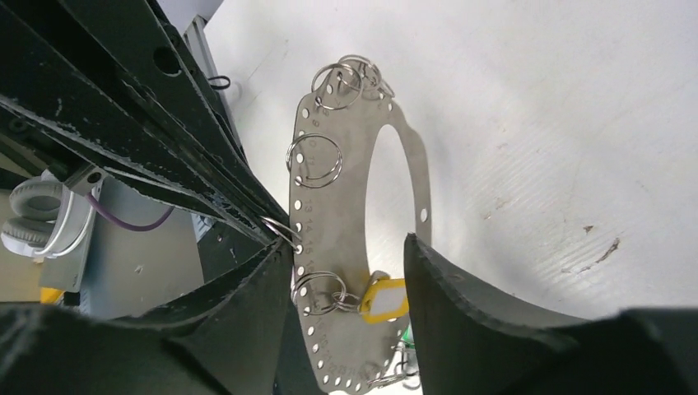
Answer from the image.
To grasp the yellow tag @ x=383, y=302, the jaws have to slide right.
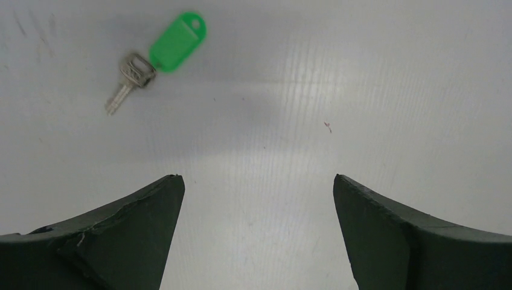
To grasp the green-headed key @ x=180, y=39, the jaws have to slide left.
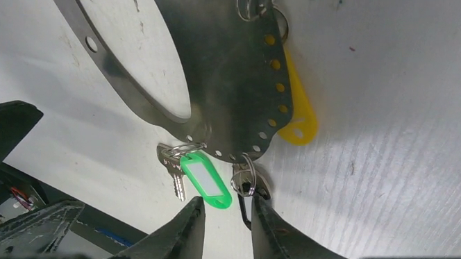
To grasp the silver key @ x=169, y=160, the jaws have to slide left.
